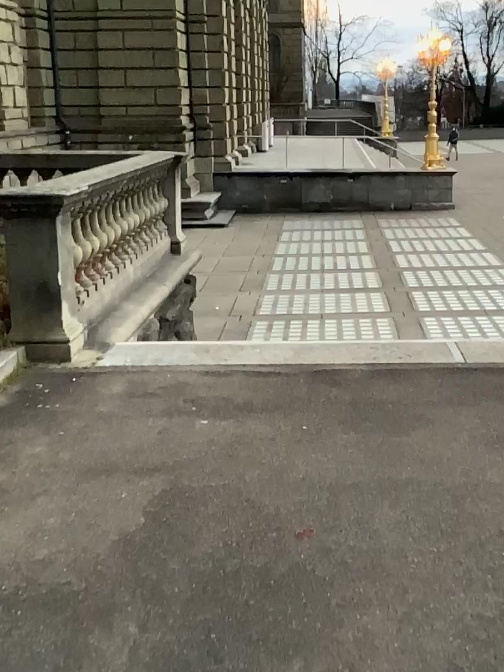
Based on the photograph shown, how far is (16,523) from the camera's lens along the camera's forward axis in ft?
12.9

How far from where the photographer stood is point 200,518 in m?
3.95

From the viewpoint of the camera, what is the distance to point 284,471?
4.41m

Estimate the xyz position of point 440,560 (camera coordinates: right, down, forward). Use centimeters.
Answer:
(67, 80, 353)

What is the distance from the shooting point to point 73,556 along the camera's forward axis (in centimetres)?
365

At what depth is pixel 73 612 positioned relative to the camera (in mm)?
3250

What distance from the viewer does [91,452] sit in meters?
4.67

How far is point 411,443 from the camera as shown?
4.73 meters

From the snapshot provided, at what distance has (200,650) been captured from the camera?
9.83 feet

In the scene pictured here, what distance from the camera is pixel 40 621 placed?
320cm
